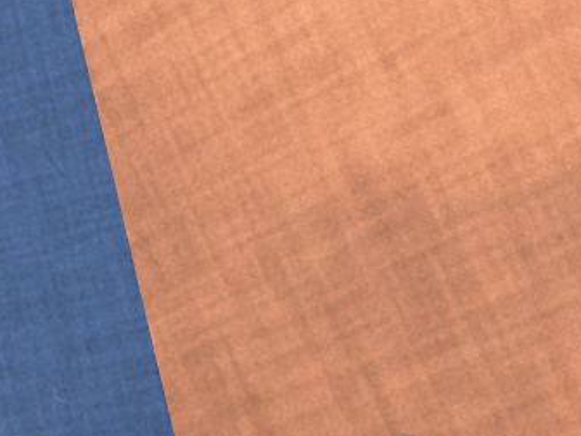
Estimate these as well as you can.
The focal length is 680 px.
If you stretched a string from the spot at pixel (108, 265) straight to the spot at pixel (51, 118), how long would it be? 3.2 centimetres
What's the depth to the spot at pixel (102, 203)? 14.3 centimetres
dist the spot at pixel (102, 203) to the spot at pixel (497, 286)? 8.0 centimetres
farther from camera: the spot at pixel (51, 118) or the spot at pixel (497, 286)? the spot at pixel (51, 118)
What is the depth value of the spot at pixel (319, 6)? 13.4 centimetres
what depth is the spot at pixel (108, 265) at 14.3 centimetres
